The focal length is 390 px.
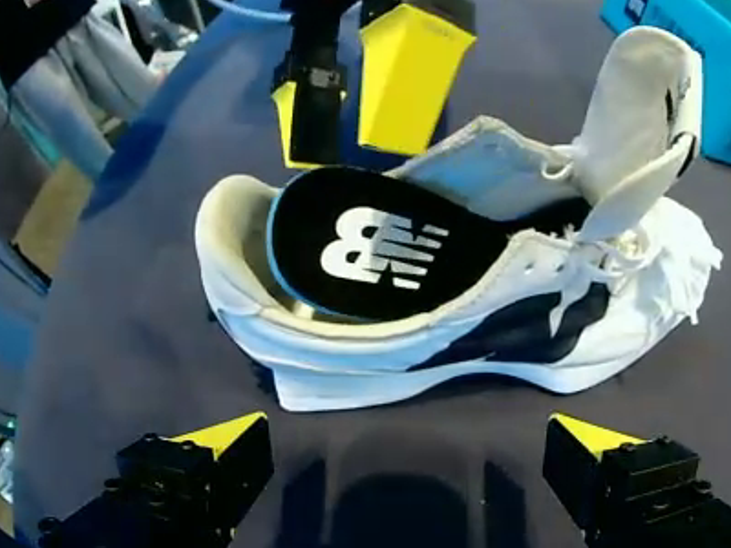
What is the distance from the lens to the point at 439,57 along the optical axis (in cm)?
9.7

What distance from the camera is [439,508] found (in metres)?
0.169

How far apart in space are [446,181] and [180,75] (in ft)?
1.445

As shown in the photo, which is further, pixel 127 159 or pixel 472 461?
pixel 127 159

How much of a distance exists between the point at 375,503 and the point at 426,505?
0.027 meters

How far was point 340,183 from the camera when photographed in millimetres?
153

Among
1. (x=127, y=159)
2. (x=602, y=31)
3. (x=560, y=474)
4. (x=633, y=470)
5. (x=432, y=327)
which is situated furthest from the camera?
(x=602, y=31)

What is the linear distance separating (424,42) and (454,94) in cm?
26.7

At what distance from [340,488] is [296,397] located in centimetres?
5.4

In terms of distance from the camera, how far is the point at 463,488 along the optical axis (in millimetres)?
173

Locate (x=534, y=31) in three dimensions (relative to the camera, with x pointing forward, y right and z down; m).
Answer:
(0.401, 0.213, -0.325)

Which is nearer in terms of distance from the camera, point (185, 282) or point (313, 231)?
point (313, 231)

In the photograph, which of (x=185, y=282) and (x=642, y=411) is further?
(x=185, y=282)

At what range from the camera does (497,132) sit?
140 mm

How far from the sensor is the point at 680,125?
7.3 cm

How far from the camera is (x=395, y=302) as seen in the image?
0.510ft

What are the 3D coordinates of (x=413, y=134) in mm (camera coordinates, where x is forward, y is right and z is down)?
(111, 14, -43)

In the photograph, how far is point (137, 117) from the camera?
1.242 feet

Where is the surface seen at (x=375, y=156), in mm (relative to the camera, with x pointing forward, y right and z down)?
(290, 7, -92)

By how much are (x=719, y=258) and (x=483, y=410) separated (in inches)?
7.03

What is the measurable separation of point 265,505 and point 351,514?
0.157 ft

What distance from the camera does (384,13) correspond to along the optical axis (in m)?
0.095

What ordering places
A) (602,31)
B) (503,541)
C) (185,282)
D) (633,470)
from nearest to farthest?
(633,470) → (503,541) → (185,282) → (602,31)
